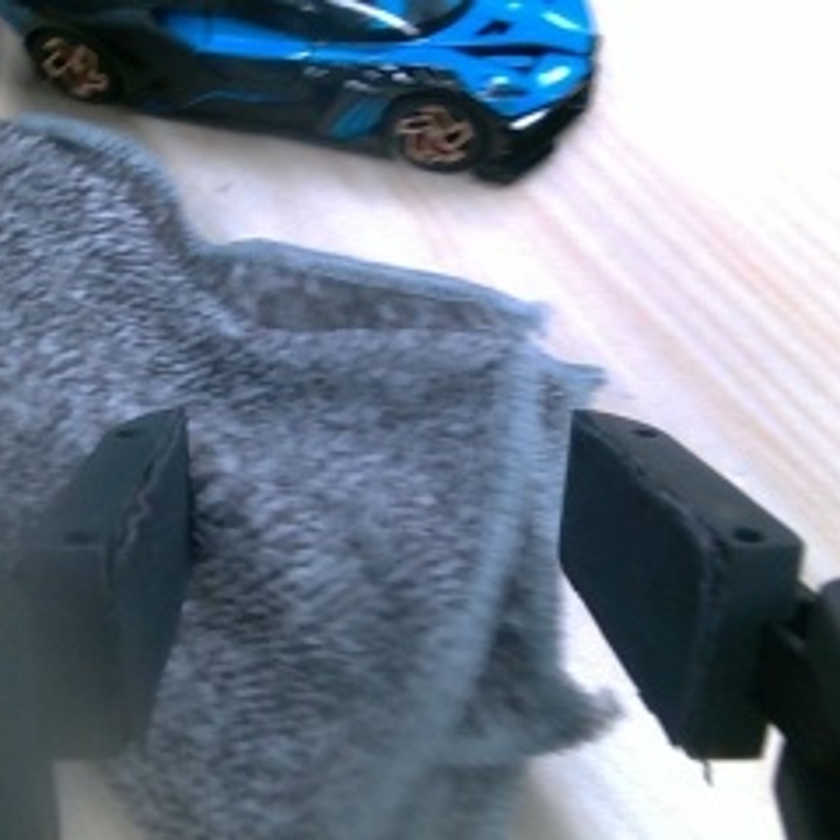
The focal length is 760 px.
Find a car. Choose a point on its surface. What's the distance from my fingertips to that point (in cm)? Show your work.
Where the fingertips would meet: pixel (374, 463), depth: about 11.2 cm
Car: pixel (446, 82), depth: about 16.5 cm
Forward = object depth - fingertip depth = 16.5 - 11.2 = 5.3 cm
Right of the fingertips: about 2.0 cm
Down from the fingertips: about -8.0 cm
Distance = sqrt(forward^2 + right^2 + down^2) = sqrt(5.3^2 + 2.0^2 + (-8.0)^2) = 9.8 cm
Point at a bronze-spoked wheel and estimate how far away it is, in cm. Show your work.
Position in the image: (75, 64)
Edges: (30, 43), (121, 88)
Apparent size = sqrt((121 - 30)^2 + (88 - 43)^2) = 102 px
Physical size: about 2.4 cm
Distance from the camera = focal length * physical size / apparent size = 760 * 2.4 / 102 = 17.9 cm
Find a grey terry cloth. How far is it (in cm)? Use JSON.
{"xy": [40, 316], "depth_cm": 12.5}
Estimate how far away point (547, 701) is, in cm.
9.1
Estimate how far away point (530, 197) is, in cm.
17.7
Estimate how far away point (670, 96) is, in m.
0.188
